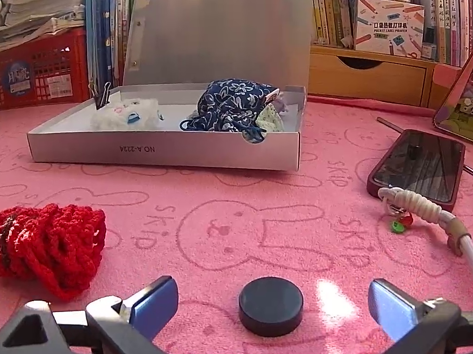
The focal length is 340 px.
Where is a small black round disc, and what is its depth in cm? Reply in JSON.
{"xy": [271, 306], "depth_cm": 16.1}
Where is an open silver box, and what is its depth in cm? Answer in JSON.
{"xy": [166, 147], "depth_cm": 28.9}
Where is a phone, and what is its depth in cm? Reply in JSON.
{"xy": [417, 165], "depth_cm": 30.8}
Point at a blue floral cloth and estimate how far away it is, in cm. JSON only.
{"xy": [235, 106], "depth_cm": 29.7}
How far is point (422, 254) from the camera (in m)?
0.214
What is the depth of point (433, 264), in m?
0.207
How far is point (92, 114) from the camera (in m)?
0.420
